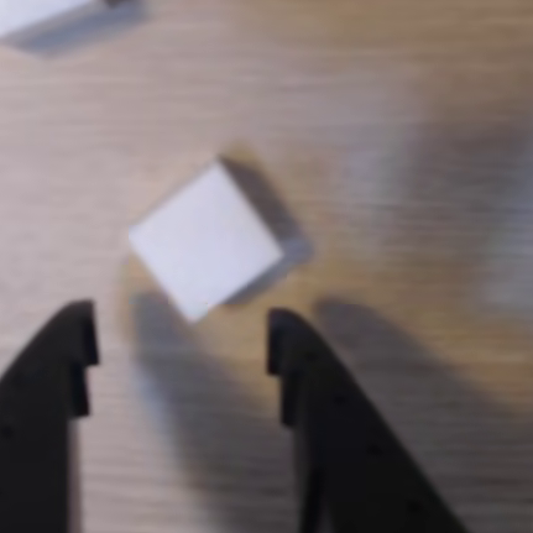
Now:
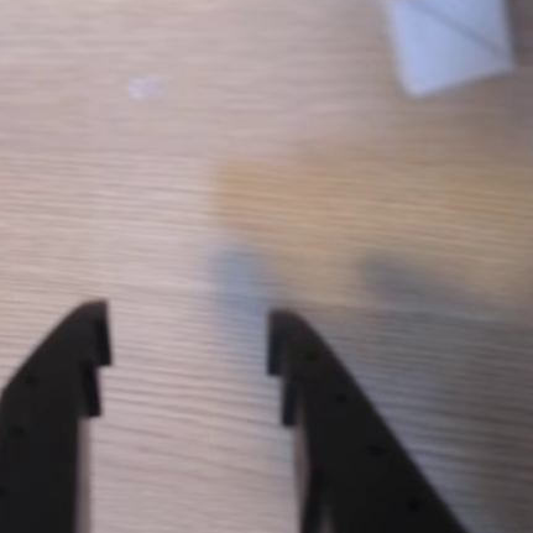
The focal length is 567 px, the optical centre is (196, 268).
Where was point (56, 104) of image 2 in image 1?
out of view
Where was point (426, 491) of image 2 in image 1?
on the gripper
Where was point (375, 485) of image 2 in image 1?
on the gripper
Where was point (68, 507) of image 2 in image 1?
on the gripper
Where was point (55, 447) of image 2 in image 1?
on the gripper
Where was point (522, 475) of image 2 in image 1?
out of view
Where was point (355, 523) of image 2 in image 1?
on the gripper
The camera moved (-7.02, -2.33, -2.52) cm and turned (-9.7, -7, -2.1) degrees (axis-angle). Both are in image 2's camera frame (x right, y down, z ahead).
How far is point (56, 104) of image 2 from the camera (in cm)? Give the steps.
Same point in image 1: out of view, so can't triangulate
Depth ~ 15.7 cm
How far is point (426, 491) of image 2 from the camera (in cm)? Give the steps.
Same point in image 1: it moves with the camera, so can't triangulate
Depth ~ 7.3 cm
